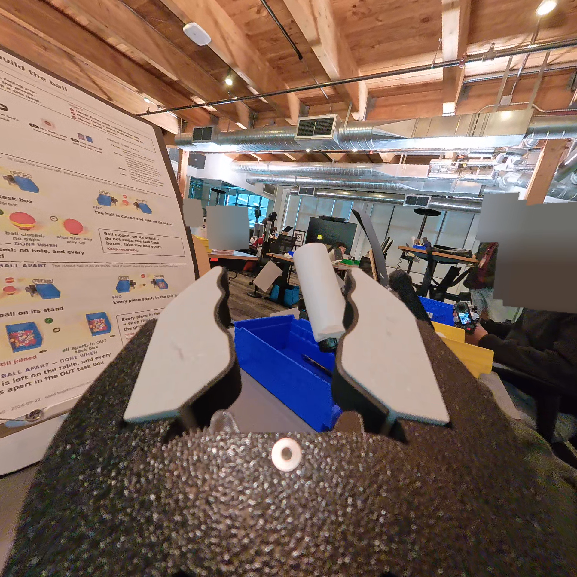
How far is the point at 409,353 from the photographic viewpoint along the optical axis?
0.249 feet

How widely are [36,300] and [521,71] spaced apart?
15.113 feet

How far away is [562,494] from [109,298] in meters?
0.567

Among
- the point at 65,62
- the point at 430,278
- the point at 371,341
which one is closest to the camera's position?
the point at 371,341

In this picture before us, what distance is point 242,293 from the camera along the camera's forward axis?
13.183 feet

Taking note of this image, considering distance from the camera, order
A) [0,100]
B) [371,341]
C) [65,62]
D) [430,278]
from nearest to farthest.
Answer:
[371,341], [0,100], [430,278], [65,62]

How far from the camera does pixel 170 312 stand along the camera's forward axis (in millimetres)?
92

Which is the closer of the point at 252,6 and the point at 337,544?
the point at 337,544

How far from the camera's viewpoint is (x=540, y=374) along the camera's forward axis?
767mm

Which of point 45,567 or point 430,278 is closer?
point 45,567

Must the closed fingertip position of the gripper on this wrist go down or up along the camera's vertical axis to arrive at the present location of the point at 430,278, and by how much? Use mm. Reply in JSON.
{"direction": "up", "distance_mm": 99}

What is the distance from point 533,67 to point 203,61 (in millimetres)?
4435

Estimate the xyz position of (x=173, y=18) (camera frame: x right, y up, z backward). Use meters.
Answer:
(-1.475, 3.468, -3.105)

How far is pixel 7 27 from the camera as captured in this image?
146.01 inches

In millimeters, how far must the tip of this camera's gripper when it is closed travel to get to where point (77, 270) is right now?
297

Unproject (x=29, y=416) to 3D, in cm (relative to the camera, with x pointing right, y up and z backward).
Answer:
(-24.3, -12.0, -22.7)

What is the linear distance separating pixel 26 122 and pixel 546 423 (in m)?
1.411

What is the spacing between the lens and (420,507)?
0.042 m

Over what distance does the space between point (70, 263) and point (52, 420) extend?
0.233m

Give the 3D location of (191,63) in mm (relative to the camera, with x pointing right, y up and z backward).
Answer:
(-1562, 3610, -3890)

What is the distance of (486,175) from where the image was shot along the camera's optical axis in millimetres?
4464

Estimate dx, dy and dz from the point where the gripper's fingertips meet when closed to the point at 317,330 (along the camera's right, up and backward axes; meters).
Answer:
(0.051, -0.085, -0.286)

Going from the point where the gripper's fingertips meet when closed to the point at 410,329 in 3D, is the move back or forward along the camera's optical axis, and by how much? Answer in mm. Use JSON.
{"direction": "back", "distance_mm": 58}

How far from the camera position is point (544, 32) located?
2.382m

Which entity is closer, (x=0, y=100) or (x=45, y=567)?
(x=45, y=567)

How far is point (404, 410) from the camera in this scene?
61 millimetres

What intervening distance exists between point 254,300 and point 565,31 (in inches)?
172.67
